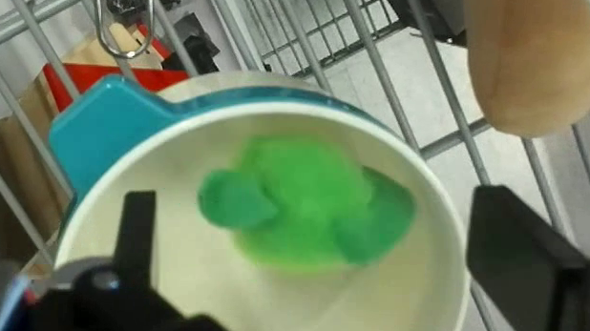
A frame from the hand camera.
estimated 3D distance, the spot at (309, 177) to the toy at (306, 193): 5 mm
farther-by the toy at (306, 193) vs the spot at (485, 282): 39 mm
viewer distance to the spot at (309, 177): 213 mm
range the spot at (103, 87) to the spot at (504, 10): 119 mm
